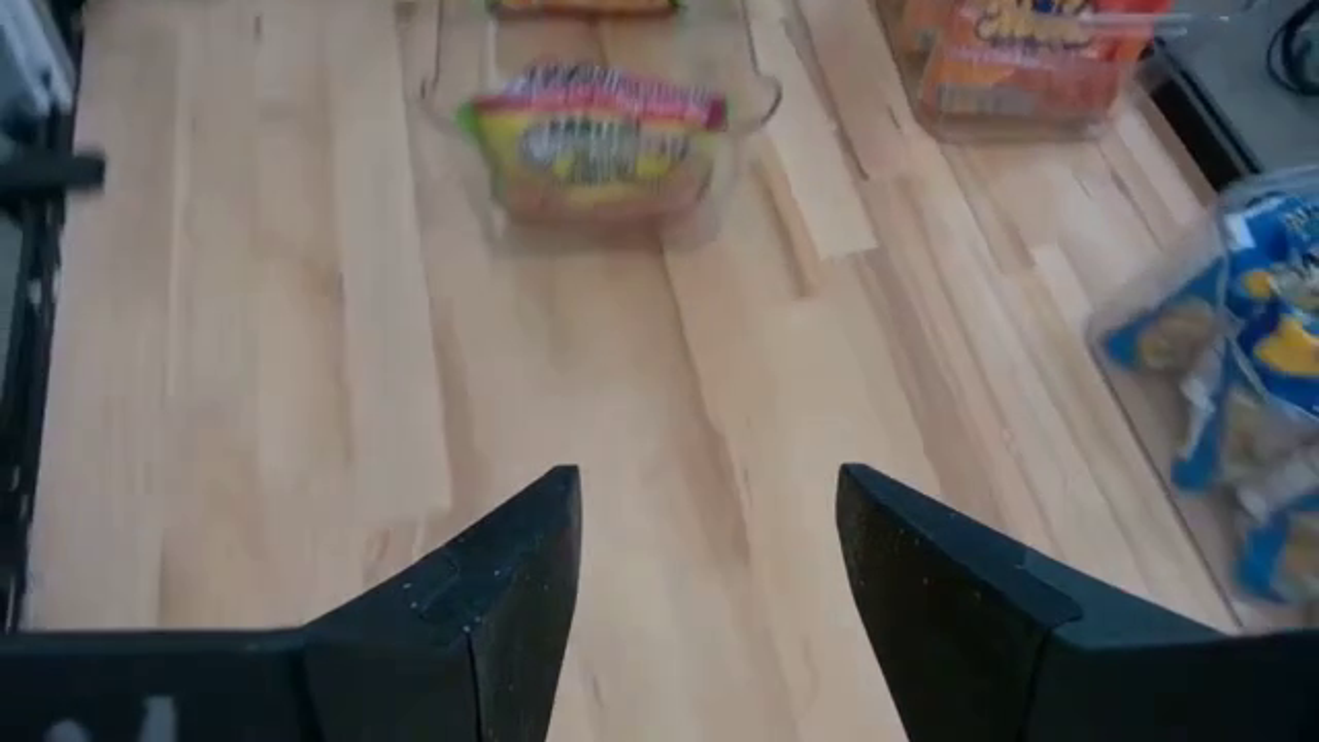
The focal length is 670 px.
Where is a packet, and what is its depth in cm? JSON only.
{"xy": [598, 137], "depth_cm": 33.1}
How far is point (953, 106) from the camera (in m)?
0.44
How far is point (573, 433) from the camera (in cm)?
35.4
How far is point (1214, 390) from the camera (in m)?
0.35
